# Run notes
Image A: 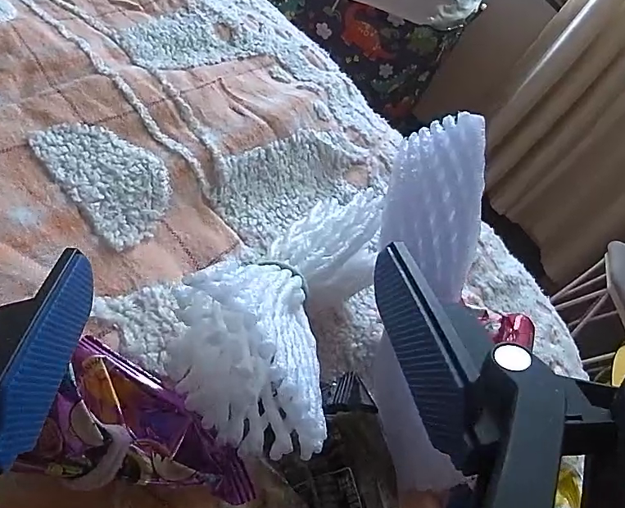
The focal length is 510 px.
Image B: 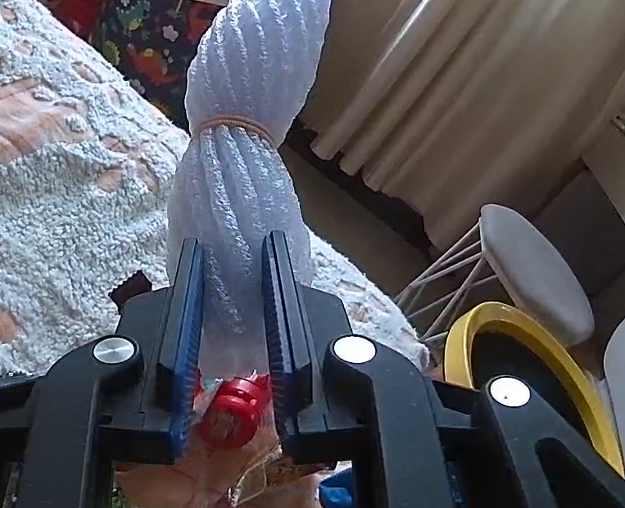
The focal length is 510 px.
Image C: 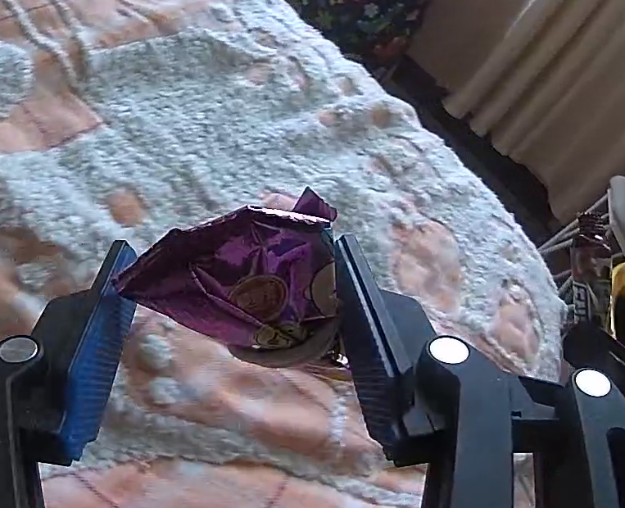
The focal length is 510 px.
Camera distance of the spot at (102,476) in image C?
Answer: Approximately 13.2cm.
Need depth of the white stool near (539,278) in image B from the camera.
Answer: Somewhere near 90.0cm.
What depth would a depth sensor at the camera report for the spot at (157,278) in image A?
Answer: Approximately 17.2cm.
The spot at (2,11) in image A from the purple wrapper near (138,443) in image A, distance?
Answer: 20.9cm or so.
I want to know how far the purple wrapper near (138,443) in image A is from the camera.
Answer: It's 11.0cm away.
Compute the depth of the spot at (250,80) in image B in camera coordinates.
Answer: Maybe 15.0cm.
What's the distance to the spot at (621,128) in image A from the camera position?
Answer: Roughly 117.4cm.
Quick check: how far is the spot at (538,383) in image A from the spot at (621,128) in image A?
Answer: Approximately 140.8cm.
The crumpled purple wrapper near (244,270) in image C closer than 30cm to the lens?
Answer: Yep
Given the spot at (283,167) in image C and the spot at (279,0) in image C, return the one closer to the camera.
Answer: The spot at (283,167) in image C, it seems.
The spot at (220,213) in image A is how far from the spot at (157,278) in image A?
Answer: 5.0cm
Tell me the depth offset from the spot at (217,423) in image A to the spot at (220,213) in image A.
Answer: Around 8.8cm deeper.
